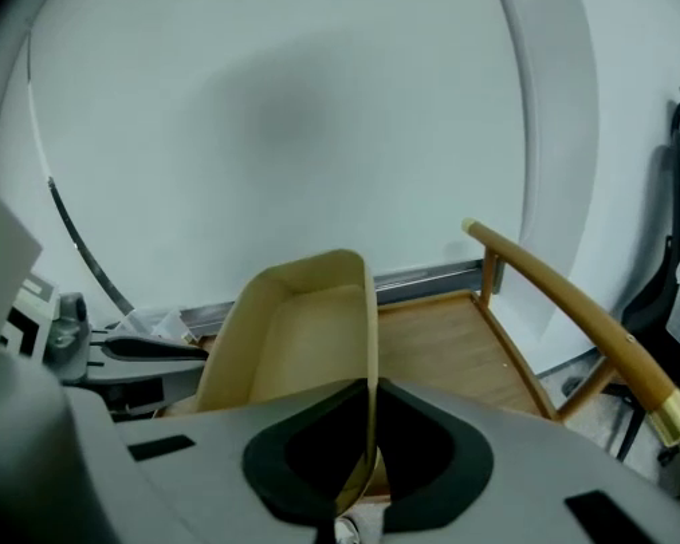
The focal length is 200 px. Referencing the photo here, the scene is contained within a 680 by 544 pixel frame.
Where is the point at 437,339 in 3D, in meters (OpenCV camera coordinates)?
(0.154, 0.109, 0.288)

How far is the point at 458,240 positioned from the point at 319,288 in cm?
41.4

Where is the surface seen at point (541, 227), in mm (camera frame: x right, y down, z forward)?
(491, -121, 352)

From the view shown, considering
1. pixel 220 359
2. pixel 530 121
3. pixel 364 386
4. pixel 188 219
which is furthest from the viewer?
pixel 188 219

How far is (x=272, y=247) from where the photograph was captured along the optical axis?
52.2 centimetres

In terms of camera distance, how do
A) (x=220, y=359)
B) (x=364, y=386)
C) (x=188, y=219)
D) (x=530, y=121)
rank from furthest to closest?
(x=188, y=219), (x=530, y=121), (x=220, y=359), (x=364, y=386)

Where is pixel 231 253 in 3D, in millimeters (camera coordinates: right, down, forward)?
(-306, -52, 549)

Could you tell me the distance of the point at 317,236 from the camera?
0.493m

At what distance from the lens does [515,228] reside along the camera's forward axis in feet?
1.315

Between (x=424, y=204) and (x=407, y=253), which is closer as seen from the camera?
(x=424, y=204)

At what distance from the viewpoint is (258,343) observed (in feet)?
0.542

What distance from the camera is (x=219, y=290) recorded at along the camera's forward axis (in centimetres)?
62.5

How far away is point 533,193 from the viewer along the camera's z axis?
34.2cm

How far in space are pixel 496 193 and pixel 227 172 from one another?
63.2cm

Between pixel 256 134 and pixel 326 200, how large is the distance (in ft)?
0.695

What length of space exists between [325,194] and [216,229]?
0.314 m

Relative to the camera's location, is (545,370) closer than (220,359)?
No

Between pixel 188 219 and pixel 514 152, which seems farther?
pixel 188 219

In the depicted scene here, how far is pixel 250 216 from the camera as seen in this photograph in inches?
19.12

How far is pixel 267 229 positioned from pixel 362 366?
0.449 m

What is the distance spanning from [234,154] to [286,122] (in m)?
0.141

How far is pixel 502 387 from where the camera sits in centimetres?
18.2

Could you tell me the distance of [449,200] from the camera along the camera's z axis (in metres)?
0.403
